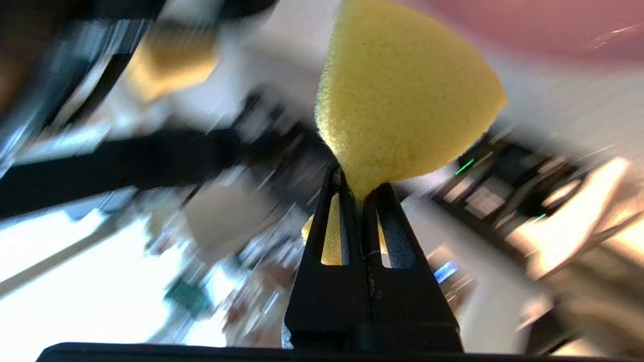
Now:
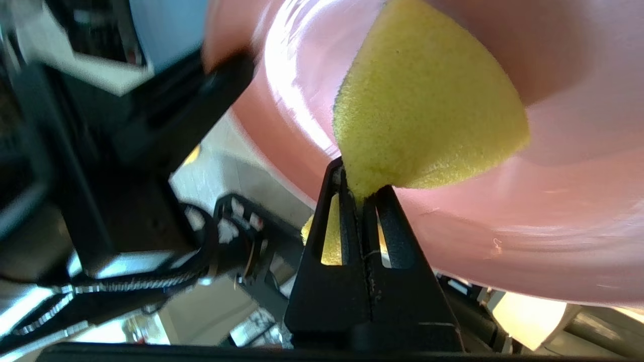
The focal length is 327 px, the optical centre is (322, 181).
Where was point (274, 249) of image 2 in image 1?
[307, 145]
